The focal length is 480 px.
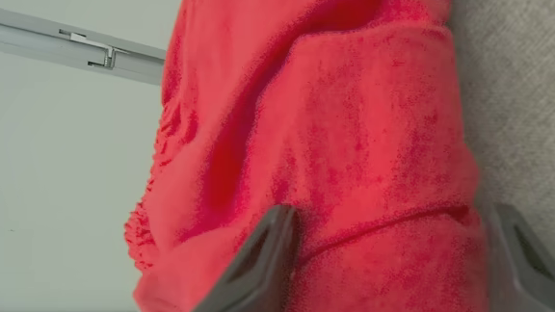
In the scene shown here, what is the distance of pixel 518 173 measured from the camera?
0.324ft

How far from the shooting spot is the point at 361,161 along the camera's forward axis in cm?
9.9

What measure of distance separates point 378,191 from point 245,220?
0.116ft

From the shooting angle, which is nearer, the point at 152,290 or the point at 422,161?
the point at 422,161

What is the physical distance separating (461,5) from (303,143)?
6.0 centimetres

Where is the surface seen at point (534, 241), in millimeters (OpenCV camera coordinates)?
(48, 16, 82)

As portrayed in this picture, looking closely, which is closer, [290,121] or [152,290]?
[290,121]

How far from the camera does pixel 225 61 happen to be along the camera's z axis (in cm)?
12.6

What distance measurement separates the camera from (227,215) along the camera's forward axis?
0.12 metres

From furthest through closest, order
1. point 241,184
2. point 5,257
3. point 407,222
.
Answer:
point 5,257 → point 241,184 → point 407,222

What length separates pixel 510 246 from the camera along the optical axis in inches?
3.20

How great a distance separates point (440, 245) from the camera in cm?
8.9

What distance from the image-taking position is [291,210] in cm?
10.2

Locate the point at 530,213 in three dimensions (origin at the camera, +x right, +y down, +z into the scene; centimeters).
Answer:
(5.5, 1.2, 9.5)

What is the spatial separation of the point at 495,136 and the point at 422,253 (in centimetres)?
3.7

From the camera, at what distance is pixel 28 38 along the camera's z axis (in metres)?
0.73

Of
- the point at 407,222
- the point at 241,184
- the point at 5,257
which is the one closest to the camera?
the point at 407,222

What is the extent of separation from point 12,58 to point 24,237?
0.48 m

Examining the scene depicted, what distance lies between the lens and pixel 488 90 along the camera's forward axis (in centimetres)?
10.9

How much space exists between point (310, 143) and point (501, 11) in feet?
0.19

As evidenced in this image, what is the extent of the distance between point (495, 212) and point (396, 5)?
0.05m

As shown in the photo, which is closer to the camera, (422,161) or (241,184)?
(422,161)

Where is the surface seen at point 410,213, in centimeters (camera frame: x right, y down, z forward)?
(2.6, 1.1, 9.1)
